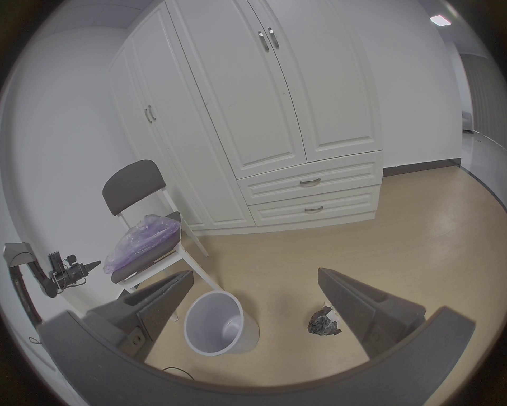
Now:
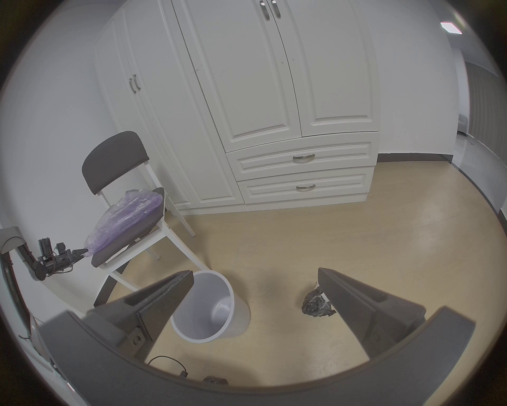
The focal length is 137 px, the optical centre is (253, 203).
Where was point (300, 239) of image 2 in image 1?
[310, 260]
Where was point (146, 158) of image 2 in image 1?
[164, 185]
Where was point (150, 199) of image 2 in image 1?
[168, 225]
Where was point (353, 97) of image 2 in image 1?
[354, 120]
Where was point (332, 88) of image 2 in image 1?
[332, 113]
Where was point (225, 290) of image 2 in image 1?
[235, 309]
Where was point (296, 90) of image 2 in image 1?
[298, 118]
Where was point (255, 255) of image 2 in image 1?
[265, 276]
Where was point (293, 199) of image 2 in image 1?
[302, 221]
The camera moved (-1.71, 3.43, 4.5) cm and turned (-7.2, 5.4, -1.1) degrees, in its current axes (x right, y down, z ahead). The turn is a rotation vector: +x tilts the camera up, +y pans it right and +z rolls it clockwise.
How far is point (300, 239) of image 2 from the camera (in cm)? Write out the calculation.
In image 1: (310, 260)
Lens distortion: too large to triangulate
Estimated depth ~ 68.7 cm
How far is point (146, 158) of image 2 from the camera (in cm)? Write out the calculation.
In image 1: (164, 185)
Lens distortion: too large to triangulate
Estimated depth ~ 58.4 cm
